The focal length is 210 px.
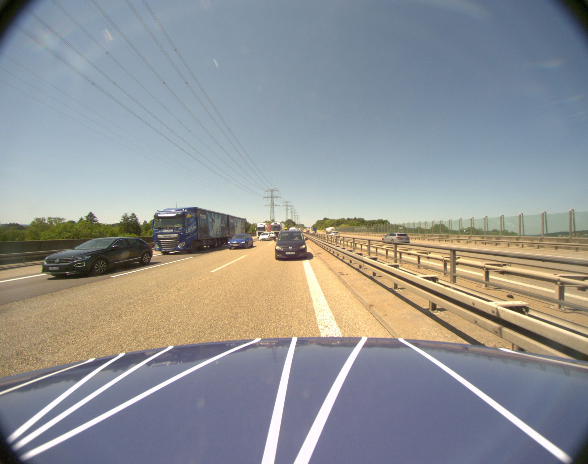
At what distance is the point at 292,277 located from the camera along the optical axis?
24.7 feet

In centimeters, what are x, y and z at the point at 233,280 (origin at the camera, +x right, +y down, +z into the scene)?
(-220, 164, 735)

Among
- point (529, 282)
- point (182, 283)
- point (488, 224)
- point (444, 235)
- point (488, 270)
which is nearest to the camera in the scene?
point (529, 282)

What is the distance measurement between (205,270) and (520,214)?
30705 mm

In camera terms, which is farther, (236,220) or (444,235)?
(444,235)

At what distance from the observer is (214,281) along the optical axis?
285 inches

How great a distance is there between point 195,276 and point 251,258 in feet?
16.8

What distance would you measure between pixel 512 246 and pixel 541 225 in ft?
10.6

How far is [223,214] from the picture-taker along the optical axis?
2441 cm

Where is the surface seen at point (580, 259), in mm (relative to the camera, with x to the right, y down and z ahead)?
(18655, 1620, 13495)

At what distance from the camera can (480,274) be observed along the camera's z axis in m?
5.39

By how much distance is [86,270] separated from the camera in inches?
314

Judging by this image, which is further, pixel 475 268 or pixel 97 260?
pixel 97 260

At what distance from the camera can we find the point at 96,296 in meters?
5.91

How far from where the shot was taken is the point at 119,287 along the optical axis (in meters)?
6.90

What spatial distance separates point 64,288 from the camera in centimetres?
689

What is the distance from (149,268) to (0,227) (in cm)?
10204

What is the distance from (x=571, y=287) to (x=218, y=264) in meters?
11.6

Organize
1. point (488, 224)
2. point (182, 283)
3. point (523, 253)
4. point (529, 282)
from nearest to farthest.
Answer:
point (529, 282) → point (182, 283) → point (523, 253) → point (488, 224)

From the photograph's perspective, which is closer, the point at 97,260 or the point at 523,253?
the point at 97,260

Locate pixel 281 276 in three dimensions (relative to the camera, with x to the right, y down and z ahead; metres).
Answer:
(-0.52, 1.58, 7.68)

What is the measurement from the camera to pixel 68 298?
5.79 meters

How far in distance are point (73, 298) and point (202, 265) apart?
18.1 ft
